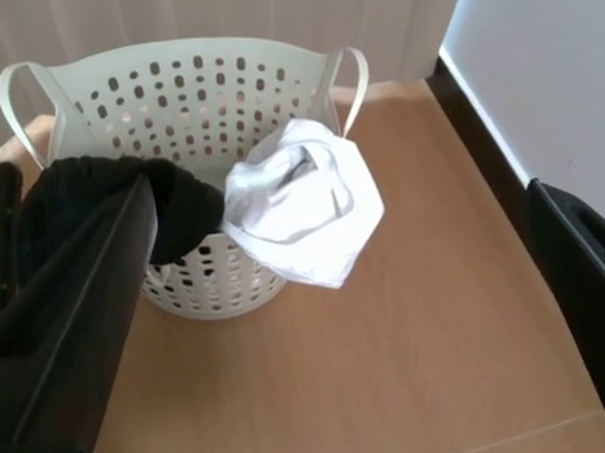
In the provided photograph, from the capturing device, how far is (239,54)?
32.20 inches

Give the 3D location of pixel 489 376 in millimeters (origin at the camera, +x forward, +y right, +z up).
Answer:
(829, 308, -247)

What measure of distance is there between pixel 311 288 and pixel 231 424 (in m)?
0.266

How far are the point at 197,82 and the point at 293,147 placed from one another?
1.053 feet

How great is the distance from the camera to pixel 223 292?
747 millimetres

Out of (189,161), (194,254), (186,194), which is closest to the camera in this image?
(186,194)

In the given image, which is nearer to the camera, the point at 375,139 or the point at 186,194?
the point at 186,194

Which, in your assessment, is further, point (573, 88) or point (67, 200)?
point (573, 88)

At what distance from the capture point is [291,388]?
0.800 metres

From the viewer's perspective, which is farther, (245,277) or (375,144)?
(375,144)

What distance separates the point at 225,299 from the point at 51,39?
568mm

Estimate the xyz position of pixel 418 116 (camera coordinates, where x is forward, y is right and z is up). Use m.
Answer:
(1.206, 0.278, 0.263)

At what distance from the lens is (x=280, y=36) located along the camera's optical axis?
3.385 feet

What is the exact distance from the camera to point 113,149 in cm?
83.8

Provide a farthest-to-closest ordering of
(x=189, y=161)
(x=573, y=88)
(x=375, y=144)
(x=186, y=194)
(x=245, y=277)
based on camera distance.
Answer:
(x=375, y=144)
(x=189, y=161)
(x=573, y=88)
(x=245, y=277)
(x=186, y=194)

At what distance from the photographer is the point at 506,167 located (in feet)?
3.400

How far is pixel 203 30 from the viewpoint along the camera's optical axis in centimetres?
97.0

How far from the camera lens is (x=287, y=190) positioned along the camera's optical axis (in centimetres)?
58.0

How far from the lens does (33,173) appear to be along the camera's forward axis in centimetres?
102.0

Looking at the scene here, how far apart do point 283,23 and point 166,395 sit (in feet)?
2.386

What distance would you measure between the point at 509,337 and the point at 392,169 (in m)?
0.421

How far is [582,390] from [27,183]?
1086 mm

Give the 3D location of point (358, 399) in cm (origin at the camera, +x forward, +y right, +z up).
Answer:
(79.5, 8.8, -27.3)
